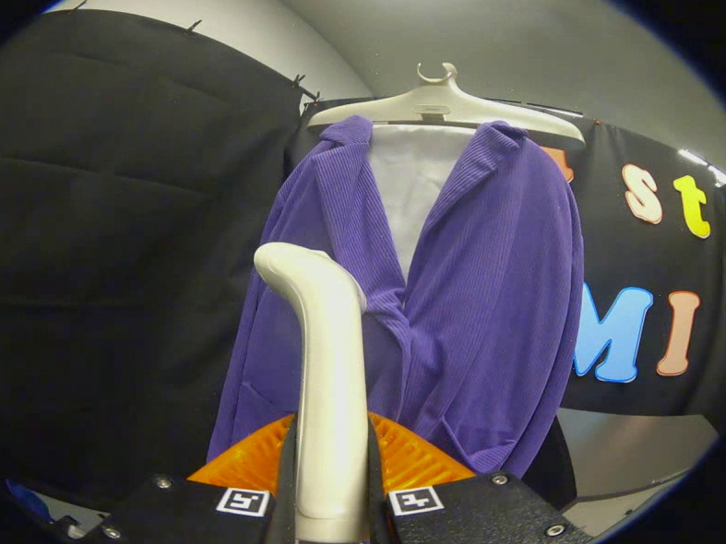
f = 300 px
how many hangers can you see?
there is one hanger.
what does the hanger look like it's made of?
it looks like it's made of plastic.
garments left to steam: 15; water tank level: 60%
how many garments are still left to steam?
there are 15 garments left to steam.
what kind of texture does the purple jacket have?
it has a ribbed texture with fine lines, like corduroy.
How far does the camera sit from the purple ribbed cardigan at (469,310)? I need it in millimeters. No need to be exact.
249 millimeters
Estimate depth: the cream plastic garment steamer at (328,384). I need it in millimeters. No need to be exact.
115 millimeters
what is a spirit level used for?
it's used to check whether a surface is perfectly horizontal or vertical.
